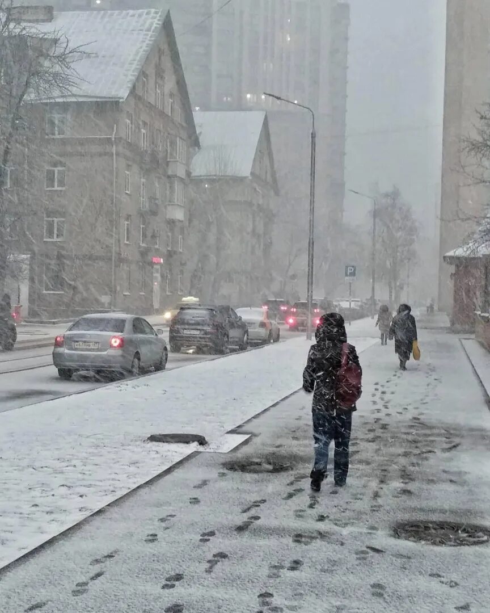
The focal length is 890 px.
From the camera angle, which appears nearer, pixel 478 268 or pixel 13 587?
pixel 13 587

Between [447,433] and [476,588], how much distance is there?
20.2 feet

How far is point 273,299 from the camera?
61.9 meters

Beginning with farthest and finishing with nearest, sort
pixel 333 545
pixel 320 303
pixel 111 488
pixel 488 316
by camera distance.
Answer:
pixel 320 303
pixel 488 316
pixel 111 488
pixel 333 545

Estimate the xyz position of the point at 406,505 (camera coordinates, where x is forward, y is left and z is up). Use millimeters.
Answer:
(7160, -1297, -1592)

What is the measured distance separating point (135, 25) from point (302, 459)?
171 feet

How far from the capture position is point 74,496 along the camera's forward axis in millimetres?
7203

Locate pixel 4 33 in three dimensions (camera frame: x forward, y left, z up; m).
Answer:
(30.55, 8.21, 9.31)

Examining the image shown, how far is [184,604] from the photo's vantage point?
186 inches

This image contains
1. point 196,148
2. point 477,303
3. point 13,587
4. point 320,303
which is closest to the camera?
point 13,587

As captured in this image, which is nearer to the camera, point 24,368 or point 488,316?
point 24,368

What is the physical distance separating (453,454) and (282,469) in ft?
7.10

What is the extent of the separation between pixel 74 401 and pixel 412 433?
525 centimetres

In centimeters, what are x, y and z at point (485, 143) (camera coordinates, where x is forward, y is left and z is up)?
(2341, -630, 425)

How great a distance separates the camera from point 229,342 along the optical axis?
95.3 ft

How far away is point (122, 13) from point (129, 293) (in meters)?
18.7

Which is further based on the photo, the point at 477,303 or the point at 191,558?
the point at 477,303

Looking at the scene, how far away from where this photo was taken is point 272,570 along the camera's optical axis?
5328 millimetres

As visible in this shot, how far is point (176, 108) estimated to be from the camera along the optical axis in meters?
62.4

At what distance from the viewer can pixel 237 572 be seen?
525 cm

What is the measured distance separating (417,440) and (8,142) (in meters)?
22.7

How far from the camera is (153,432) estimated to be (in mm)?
10734

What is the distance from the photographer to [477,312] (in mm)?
38062
